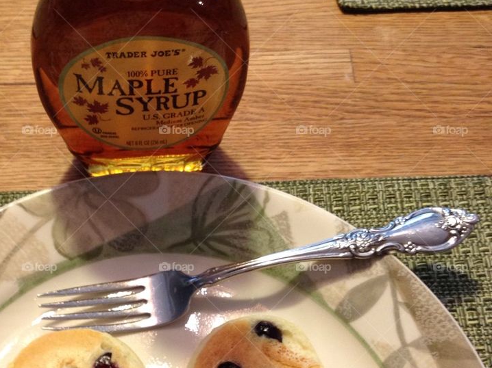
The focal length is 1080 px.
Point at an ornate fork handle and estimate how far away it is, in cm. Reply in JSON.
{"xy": [369, 243], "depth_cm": 47.4}
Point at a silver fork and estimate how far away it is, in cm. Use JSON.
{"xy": [182, 286], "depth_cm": 47.2}
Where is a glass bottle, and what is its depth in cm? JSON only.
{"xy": [142, 28], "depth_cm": 43.5}
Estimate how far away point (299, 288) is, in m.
0.478
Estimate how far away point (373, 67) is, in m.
0.551
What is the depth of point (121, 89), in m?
0.454
